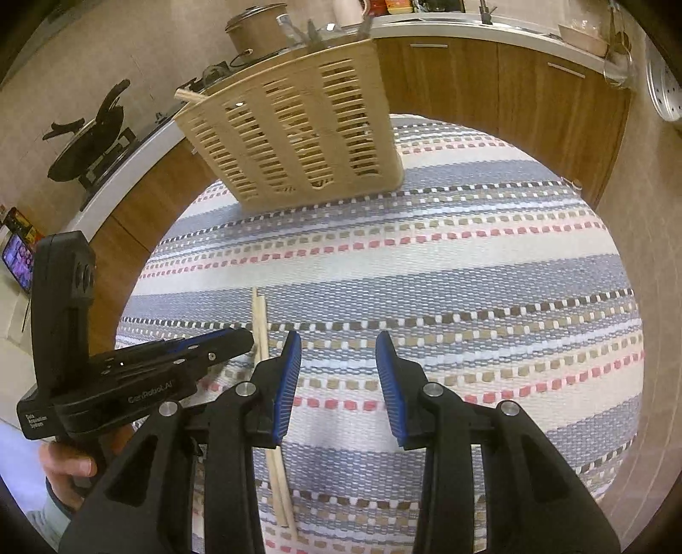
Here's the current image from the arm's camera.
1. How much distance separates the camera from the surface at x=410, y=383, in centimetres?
From where the picture was taken, the surface at x=410, y=383 is about 8.3 cm away.
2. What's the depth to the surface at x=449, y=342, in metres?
Relative to the camera, the surface at x=449, y=342 sits at a depth of 0.159 m.
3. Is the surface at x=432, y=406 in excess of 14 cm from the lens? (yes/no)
no
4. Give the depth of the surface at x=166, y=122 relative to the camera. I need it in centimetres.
The range from the camera to the surface at x=166, y=122 is 43.1 cm.
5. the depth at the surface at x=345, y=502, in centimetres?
The range from the camera to the surface at x=345, y=502 is 12.3 cm.
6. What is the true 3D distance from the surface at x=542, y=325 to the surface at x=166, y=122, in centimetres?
Between the surface at x=542, y=325 and the surface at x=166, y=122, the distance is 73.8 cm.
